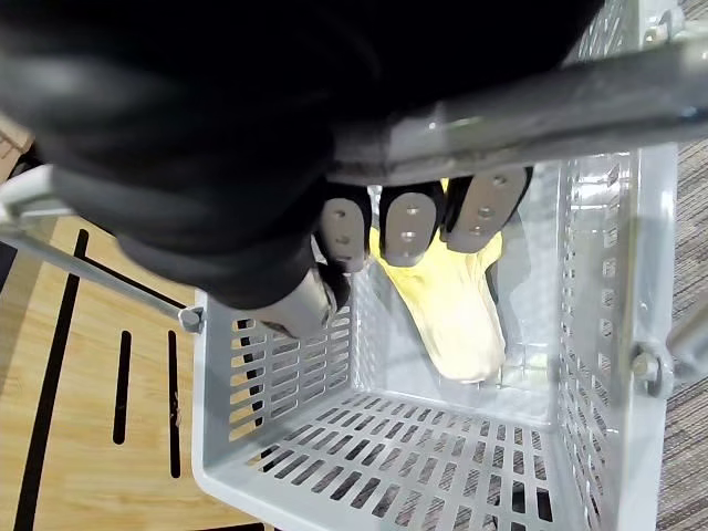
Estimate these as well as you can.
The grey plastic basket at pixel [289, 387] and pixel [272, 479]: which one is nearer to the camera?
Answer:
That's pixel [272, 479].
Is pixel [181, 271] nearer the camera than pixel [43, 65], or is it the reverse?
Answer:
It's pixel [43, 65].
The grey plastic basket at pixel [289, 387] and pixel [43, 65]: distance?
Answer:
They're about 27.5 centimetres apart.
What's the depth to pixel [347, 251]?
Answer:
10.4 centimetres or so.
